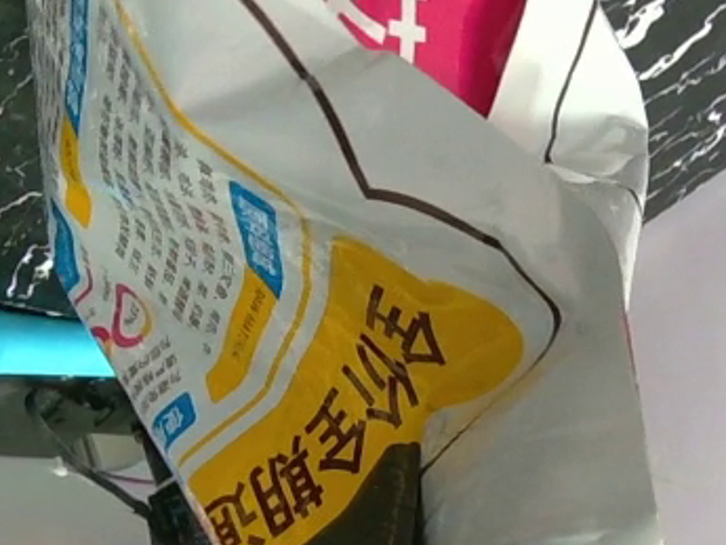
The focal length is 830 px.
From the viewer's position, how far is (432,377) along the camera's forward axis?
0.409 ft

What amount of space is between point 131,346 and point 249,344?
2.03 inches

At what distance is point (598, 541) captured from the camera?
8.9 centimetres

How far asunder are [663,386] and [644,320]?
0.062 m

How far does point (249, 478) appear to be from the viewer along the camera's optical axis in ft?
0.510

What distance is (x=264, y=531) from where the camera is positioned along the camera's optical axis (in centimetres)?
15.1

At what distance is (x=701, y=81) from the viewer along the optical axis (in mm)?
562

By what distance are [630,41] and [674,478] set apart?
1.284 ft

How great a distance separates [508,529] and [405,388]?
0.125 ft

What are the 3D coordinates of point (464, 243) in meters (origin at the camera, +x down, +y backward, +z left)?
(-0.004, -0.121, -0.015)

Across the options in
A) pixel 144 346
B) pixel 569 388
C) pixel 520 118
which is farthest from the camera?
pixel 144 346

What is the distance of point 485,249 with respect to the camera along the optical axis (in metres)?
0.119

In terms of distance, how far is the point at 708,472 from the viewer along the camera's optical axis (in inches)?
26.70

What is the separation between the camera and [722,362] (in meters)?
0.687

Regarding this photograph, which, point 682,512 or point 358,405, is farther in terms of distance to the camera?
point 682,512

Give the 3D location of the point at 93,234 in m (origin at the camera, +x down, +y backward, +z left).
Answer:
(-0.008, -0.202, 0.063)

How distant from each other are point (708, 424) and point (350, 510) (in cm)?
66.1

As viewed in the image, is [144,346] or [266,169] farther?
[144,346]

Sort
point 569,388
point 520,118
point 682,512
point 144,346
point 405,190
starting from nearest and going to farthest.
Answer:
point 569,388 < point 405,190 < point 520,118 < point 144,346 < point 682,512

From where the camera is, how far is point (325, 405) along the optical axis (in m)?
0.141

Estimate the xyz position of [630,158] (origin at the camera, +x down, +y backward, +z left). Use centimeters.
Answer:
(-2.4, -17.1, -5.6)

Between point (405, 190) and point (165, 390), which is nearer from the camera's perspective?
point (405, 190)

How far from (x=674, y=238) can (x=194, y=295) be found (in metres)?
0.641
